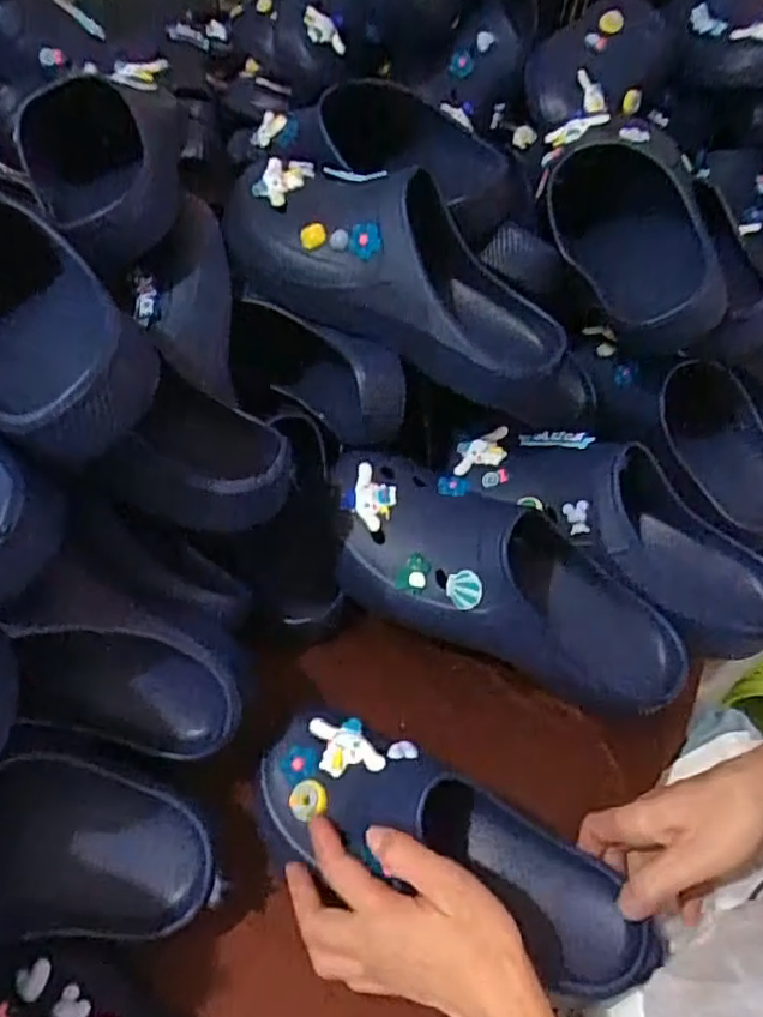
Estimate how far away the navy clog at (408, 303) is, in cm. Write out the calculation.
Endpoints: (225, 211), (594, 395)
True size ≈ 31.1 cm
Size in pixels = √((594 - 225)² + (395 - 211)²) = 412 px
Focal length ≈ 730 px
Depth = focal length · true size / size in pixels = 730 · 31.1 / 412 = 55.1 cm
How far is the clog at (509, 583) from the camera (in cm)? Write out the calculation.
Endpoints: (336, 505), (688, 665)
True size ≈ 28.9 cm
Size in pixels = √((688 - 336)² + (665 - 505)²) = 387 px
Depth = focal length · true size / size in pixels = 730 · 28.9 / 387 = 54.5 cm
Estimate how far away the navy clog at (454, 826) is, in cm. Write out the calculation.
Endpoints: (261, 760), (663, 957)
True size ≈ 27.3 cm
Size in pixels = √((663 - 261)² + (957 - 760)²) = 448 px
Depth = focal length · true size / size in pixels = 730 · 27.3 / 448 = 44.5 cm
